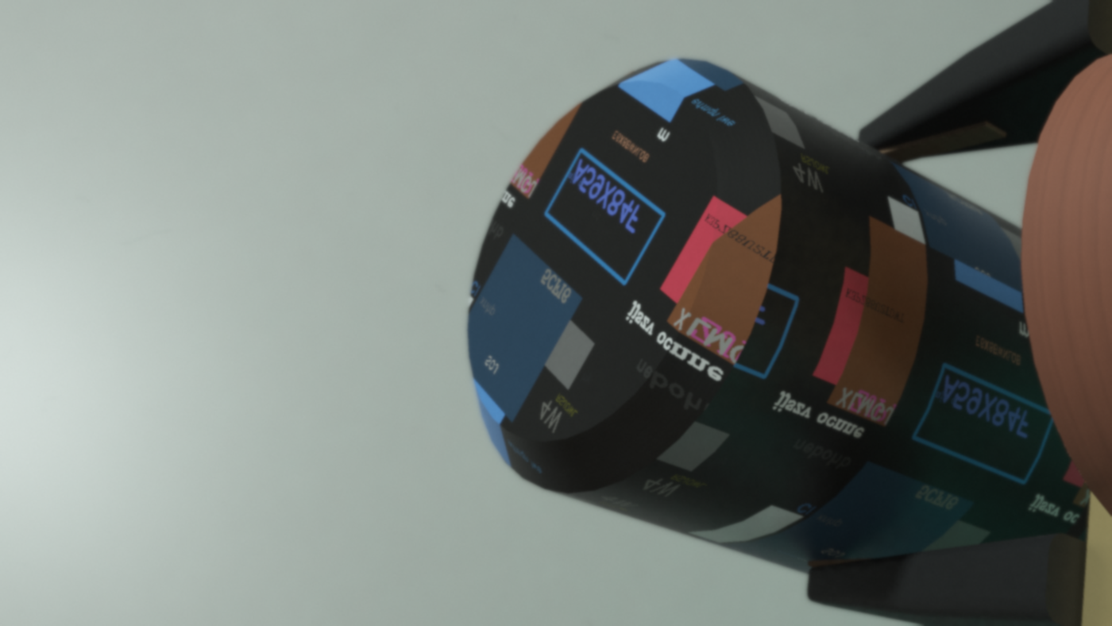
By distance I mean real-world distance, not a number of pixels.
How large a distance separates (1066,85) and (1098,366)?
0.063 metres

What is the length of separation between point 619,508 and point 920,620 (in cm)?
4.6

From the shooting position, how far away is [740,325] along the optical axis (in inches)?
9.29

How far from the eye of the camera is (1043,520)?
278 millimetres

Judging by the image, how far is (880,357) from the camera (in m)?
0.249

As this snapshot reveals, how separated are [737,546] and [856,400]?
3.6 cm

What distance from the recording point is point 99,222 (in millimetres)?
1143

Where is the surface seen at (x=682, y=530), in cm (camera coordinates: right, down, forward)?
(1.9, 3.3, 26.8)

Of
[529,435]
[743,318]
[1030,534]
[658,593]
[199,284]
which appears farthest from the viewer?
[199,284]

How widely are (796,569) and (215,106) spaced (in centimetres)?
94.4

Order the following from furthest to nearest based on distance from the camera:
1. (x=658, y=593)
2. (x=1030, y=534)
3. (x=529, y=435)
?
(x=658, y=593) > (x=1030, y=534) > (x=529, y=435)

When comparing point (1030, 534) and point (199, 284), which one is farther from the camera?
point (199, 284)

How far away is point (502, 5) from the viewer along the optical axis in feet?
3.974

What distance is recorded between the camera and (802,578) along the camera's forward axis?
3.487 feet

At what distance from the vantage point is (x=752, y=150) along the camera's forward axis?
24.3cm

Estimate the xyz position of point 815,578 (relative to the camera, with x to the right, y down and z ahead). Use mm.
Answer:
(39, 40, 272)

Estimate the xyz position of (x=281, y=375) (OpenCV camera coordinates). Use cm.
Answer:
(-17.0, 3.9, 110.5)

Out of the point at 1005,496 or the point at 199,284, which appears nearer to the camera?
the point at 1005,496

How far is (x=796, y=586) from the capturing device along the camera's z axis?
3.481 ft

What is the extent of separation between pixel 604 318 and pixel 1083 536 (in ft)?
0.307

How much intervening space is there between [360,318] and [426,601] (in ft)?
0.609

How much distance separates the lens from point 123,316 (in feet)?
3.669
